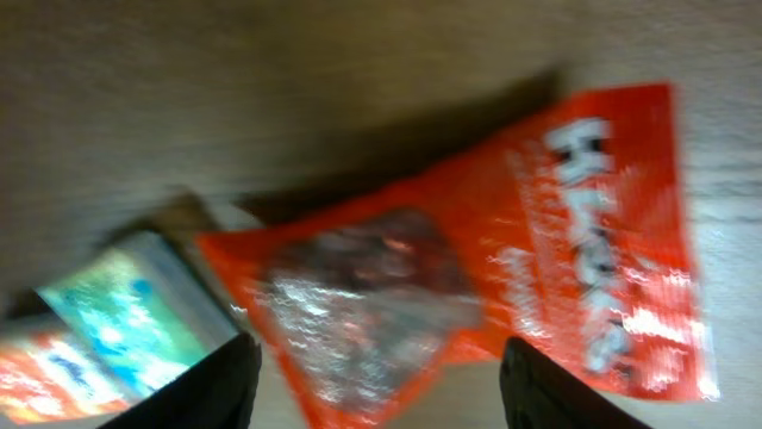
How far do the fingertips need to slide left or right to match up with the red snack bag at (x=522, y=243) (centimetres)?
4.4 right

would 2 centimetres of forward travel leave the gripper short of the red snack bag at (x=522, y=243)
Yes.

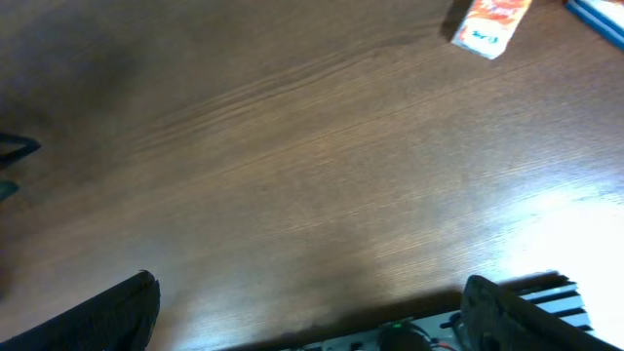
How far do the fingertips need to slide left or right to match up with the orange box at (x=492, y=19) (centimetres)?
19.6 right

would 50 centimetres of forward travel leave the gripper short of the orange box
No.

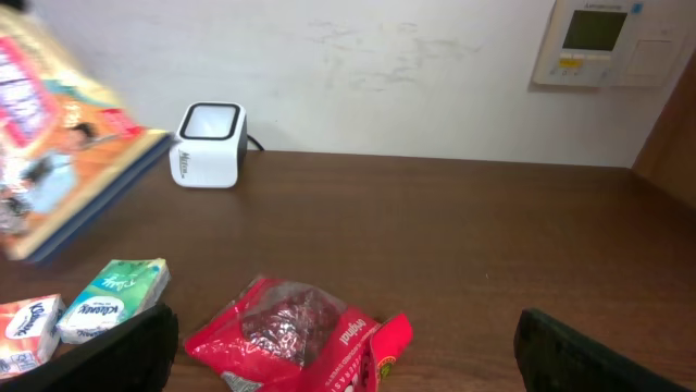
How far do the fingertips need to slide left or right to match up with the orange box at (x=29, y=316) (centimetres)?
23.1 left

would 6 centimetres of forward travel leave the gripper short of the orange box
Yes.

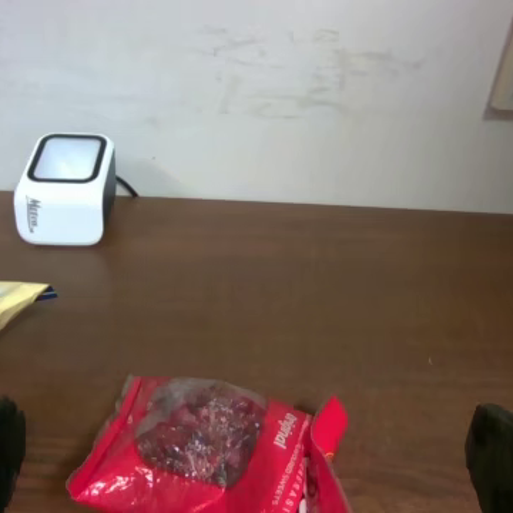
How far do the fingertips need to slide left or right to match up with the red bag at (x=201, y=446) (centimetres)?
2.3 left

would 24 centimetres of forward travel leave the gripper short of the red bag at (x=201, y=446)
No.

